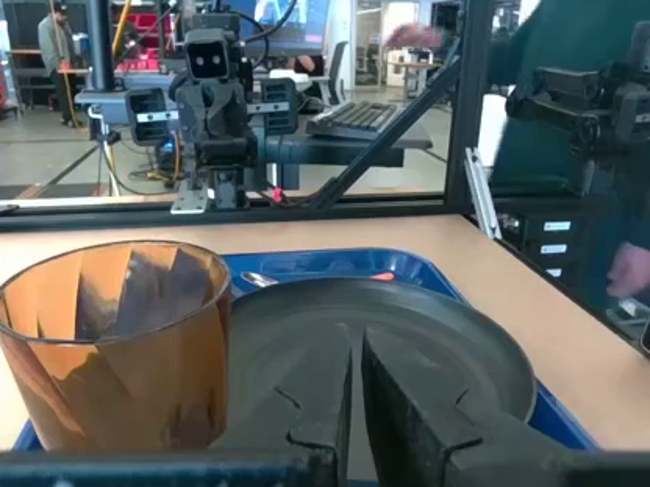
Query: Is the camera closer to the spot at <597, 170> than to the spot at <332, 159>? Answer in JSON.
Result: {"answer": true}
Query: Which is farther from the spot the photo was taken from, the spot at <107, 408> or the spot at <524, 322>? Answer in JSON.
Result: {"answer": "spot at <524, 322>"}
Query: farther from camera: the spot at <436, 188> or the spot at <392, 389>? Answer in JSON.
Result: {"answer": "spot at <436, 188>"}
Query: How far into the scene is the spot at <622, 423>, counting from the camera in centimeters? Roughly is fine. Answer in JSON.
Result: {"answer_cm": 38}
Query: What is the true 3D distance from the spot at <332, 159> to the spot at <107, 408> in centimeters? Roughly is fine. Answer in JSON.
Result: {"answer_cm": 91}
